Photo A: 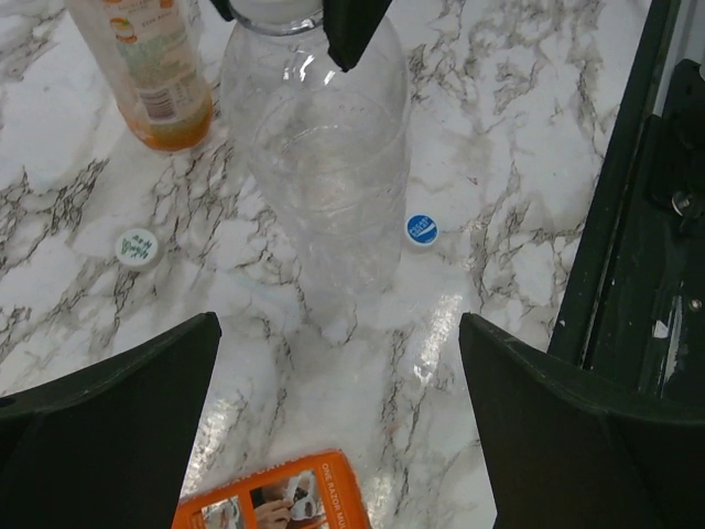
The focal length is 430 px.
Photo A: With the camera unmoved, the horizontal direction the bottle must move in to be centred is right.
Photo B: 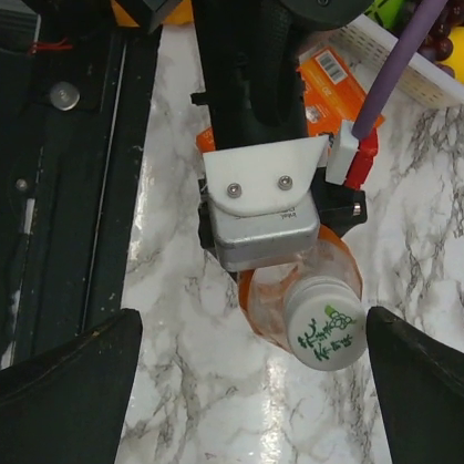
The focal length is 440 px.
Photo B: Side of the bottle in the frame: right.
